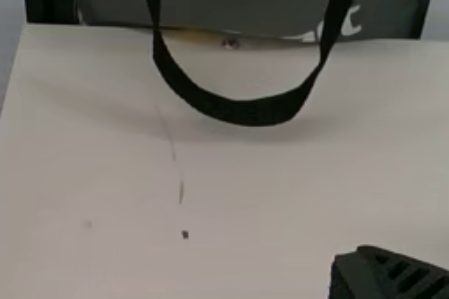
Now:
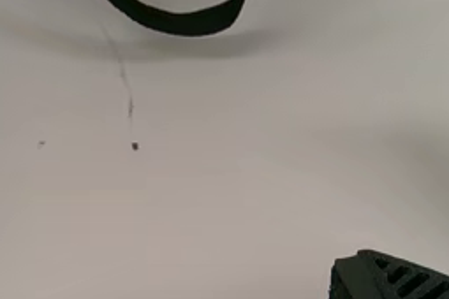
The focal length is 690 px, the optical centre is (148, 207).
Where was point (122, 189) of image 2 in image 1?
[170, 280]
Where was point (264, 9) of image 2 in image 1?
[318, 95]
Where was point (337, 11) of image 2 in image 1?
[390, 101]
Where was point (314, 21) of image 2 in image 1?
[367, 111]
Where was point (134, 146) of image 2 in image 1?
[184, 235]
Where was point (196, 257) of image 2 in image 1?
out of view
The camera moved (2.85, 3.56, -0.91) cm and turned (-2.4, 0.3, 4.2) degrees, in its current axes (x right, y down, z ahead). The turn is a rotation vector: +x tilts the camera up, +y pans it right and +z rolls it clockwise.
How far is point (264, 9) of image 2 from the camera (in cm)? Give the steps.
Match in image 1: (318, 95)
Lens distortion: small
Without the rotation = (318, 95) rotated by (2.4, -0.3, -4.2) degrees = (306, 53)
Disparity in y = 53 - 9 = 44 px
Pixels from centre = 53 - 207 = -154 px
Depth = (focal length · move down - pixels from centre · move ahead) / disparity = (690 · 3.56 - (-154) · (-0.91)) / 44 = (2456.4 - 140.14) / 44 = 2316.26 / 44 = 52.6 cm
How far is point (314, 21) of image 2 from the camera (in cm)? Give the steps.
Match in image 1: (367, 111)
Lens distortion: small
Without the rotation = (367, 111) rotated by (2.4, -0.3, -4.2) degrees = (356, 66)
Disparity in y = 66 - 21 = 45 px
Pixels from centre = 66 - 207 = -141 px
Depth = (focal length · move down - pixels from centre · move ahead) / disparity = (690 · 3.56 - (-141) · (-0.91)) / 45 = (2456.4 - 128.31) / 45 = 2328.09 / 45 = 51.7 cm
